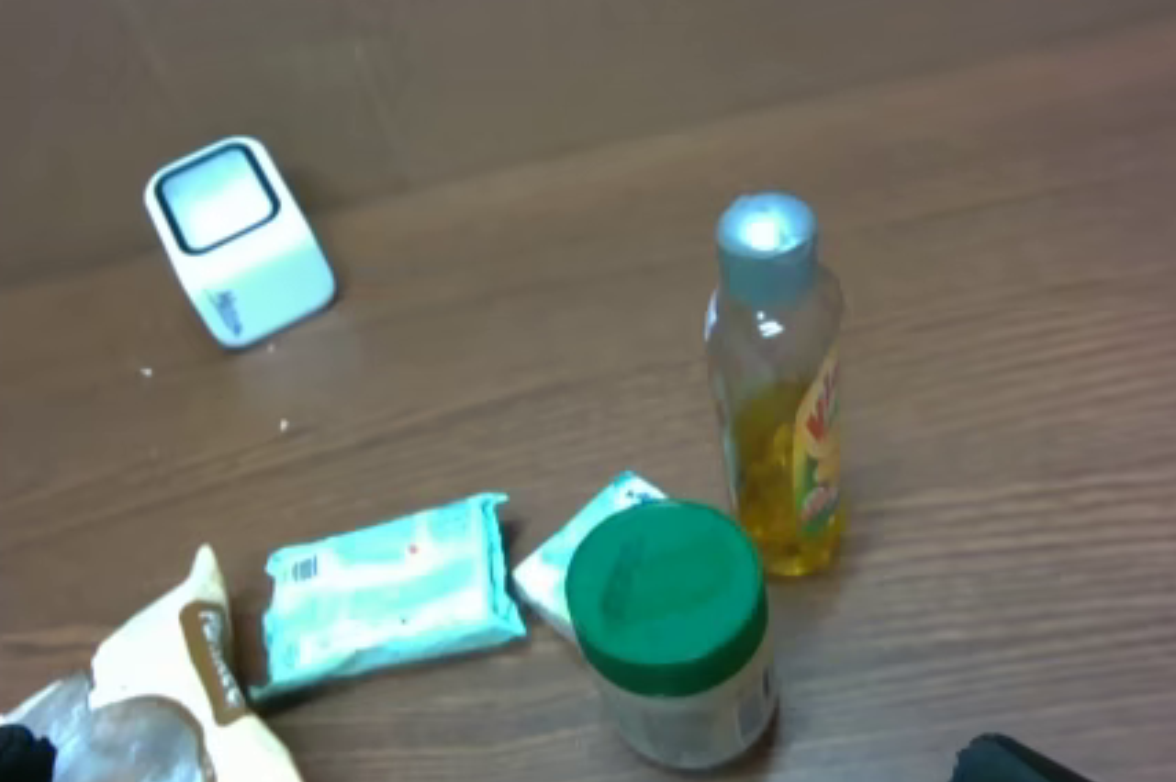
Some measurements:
Q1. longest dimension the teal packet located at (395,596)
[inches] Round it. Don't use digits.
A1. Five inches

